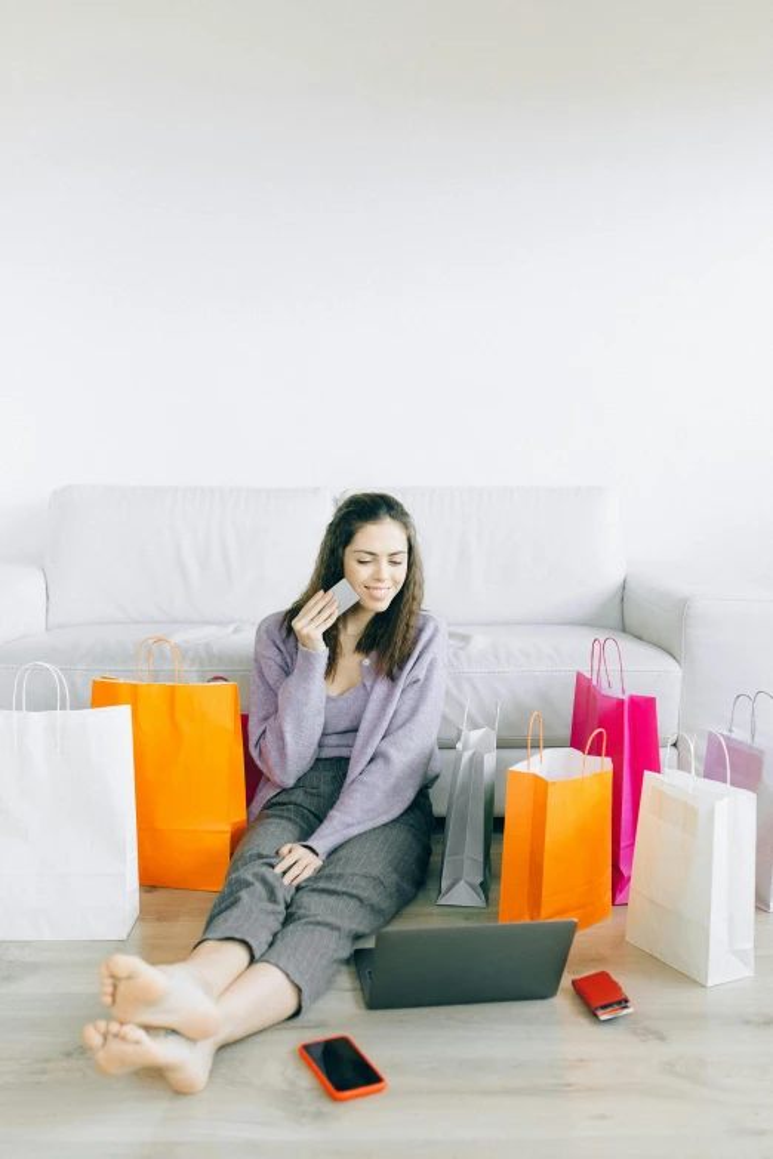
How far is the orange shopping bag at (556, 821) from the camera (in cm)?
159.6
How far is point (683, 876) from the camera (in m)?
1.49
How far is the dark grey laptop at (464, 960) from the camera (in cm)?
136.3
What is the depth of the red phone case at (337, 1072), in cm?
119.2
